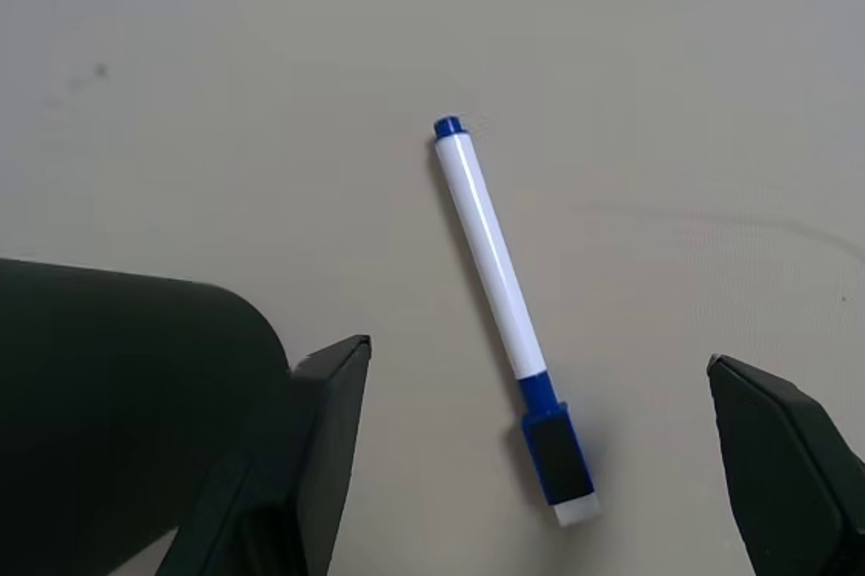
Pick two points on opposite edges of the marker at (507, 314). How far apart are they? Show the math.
Actual size ≈ 12.0 cm
Edge pixels: (440, 118), (579, 521)
Size in the image = √((579 − 440)² + (521 − 118)²) = 426 px
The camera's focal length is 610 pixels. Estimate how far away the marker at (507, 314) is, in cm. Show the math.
Depth = focal length × actual size ÷ size in the image = 610 × 12.0 ÷ 426 = 17.2 cm
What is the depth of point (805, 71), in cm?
16.2
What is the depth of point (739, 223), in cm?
16.7
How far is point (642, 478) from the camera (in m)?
0.174
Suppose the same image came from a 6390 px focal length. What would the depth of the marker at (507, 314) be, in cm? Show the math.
Depth = focal length × actual size ÷ size in the image = 6390 × 12.0 ÷ 426 = 180.0 cm
